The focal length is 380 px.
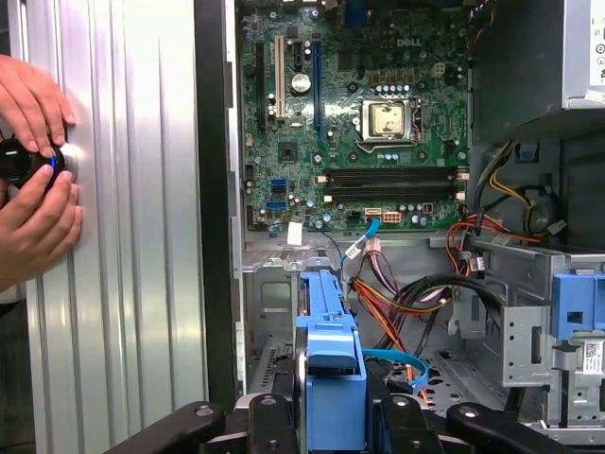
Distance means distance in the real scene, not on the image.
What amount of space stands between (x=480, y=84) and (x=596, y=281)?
23.8cm

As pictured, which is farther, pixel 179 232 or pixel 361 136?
pixel 179 232

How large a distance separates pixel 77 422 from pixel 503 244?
529 millimetres

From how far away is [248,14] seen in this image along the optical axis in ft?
1.321

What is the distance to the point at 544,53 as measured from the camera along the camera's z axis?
28.4 centimetres

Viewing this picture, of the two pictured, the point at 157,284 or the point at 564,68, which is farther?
the point at 157,284

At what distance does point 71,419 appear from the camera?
1.492ft

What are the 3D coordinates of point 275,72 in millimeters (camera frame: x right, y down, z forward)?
(-29, -171, 400)

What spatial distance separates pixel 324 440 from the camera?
12.2cm

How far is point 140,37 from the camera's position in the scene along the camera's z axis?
16.83 inches

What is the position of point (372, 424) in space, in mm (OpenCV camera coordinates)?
(22, 60, 116)

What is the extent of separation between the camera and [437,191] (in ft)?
1.335

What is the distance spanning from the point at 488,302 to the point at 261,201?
0.247m

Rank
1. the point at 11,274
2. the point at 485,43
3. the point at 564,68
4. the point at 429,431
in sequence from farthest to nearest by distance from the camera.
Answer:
the point at 11,274
the point at 485,43
the point at 564,68
the point at 429,431

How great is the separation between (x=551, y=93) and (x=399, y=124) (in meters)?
0.152

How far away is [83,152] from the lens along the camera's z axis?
43.7 cm

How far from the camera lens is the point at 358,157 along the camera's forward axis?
411 mm
